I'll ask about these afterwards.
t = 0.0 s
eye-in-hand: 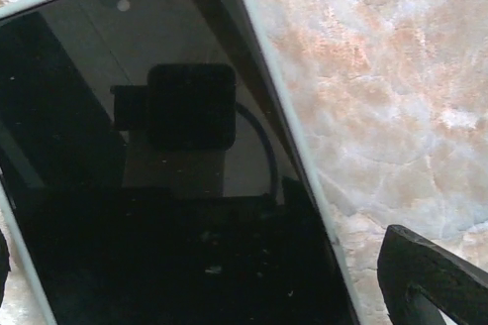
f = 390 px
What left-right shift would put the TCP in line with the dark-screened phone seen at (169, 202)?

0.006 m left.

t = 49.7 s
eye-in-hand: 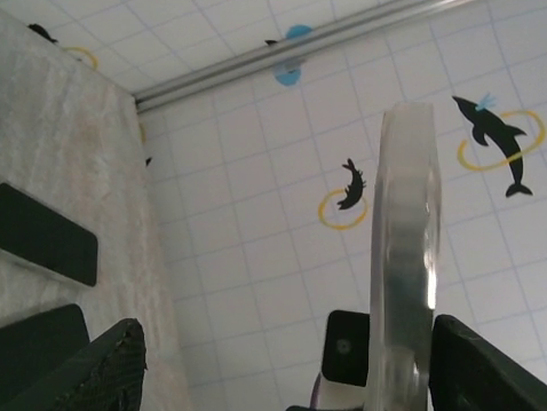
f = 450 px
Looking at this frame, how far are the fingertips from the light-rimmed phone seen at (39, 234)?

0.431 m.

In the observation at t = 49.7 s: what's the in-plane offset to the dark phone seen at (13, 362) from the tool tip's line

0.232 m left and 0.237 m down.

